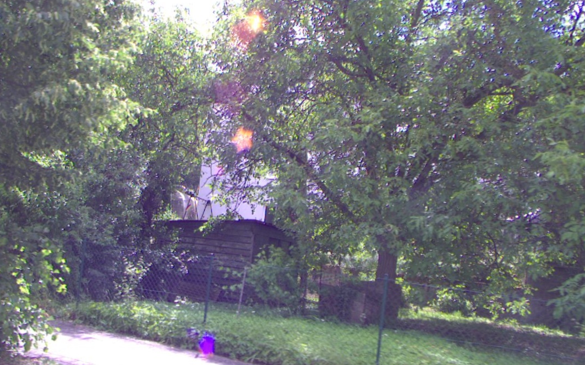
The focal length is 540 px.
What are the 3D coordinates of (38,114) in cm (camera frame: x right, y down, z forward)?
(-236, -62, 486)

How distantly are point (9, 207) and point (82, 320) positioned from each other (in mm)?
3162

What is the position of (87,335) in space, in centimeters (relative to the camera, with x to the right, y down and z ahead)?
(-284, 202, 704)

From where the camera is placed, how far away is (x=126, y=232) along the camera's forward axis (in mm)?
13241

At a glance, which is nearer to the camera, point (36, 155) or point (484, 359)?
point (36, 155)

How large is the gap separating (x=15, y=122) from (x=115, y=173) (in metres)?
6.26

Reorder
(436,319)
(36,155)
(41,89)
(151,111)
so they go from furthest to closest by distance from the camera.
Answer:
(436,319) → (36,155) → (151,111) → (41,89)

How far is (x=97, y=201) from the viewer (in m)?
11.2

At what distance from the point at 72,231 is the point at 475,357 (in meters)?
7.64

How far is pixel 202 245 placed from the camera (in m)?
15.4

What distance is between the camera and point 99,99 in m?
5.14

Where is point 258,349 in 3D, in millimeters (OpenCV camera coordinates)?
(-443, 2108, 6946)

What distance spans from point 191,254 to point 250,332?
8.62 meters

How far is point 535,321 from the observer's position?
1941 cm

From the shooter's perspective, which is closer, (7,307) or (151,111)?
(7,307)

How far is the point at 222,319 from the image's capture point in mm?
9013

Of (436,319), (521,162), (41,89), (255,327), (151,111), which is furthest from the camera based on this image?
(436,319)

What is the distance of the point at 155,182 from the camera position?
12.2 metres

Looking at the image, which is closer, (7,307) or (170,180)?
(7,307)

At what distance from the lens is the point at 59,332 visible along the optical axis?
6.97 metres

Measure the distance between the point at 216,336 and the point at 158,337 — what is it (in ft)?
3.20

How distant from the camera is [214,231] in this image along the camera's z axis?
48.3 ft

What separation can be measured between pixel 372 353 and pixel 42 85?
552cm
